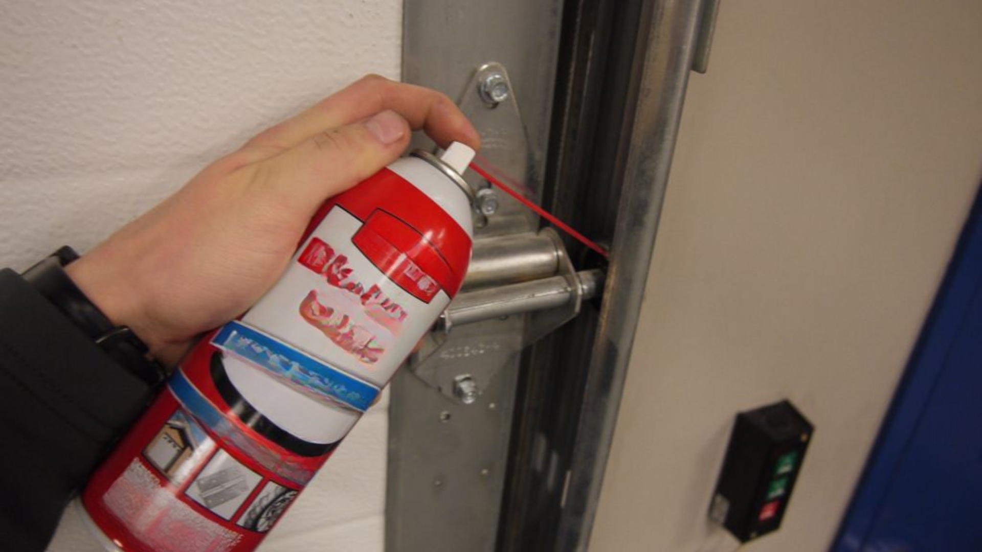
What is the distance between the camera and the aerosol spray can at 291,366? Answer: about 29.0 cm
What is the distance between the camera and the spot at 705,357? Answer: about 48.2 cm
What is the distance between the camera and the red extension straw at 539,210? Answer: about 36.8 cm
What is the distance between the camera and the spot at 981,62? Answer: about 48.0 cm
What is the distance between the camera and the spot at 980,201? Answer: about 53.3 cm
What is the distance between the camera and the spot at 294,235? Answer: about 30.4 cm
